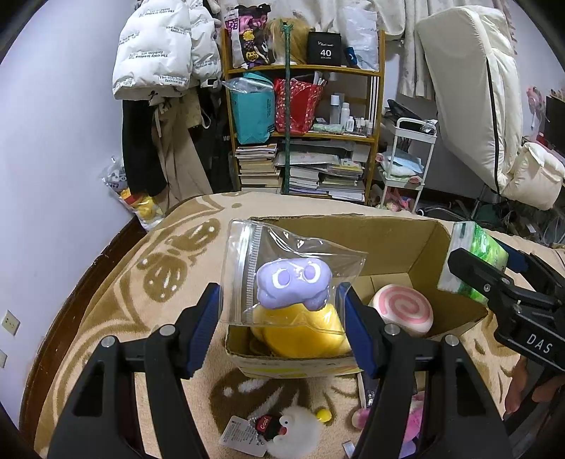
> Less than 480 mm between the lens and the surface at column 332, row 60? Reply YES or NO.
NO
> whats closer to the camera the surface at column 179, row 212 or the surface at column 292, row 262
surface at column 292, row 262
> What's the distance from my viewpoint to the surface at column 229, row 331 in millimeters? Number only.
135
> If I'm looking through this camera, how far away is the surface at column 282, row 75 in millimeters? Number only.
765
